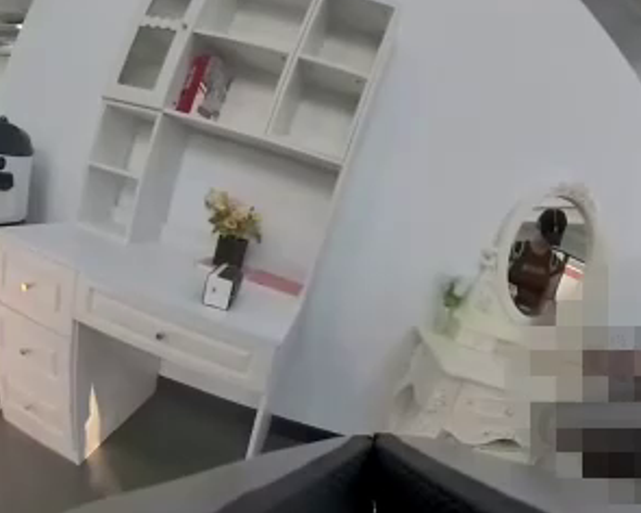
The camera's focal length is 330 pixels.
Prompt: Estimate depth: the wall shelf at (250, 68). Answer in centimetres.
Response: Around 134.7 cm.

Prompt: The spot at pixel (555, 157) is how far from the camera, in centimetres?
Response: Around 127.6 cm.

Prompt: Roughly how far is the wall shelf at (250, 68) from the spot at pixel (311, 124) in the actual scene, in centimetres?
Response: Around 37.7 cm.

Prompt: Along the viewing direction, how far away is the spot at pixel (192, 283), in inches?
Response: Around 41.0 in.

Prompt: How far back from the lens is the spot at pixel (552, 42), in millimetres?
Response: Around 1213 mm.

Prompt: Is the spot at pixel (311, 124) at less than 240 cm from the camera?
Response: Yes.

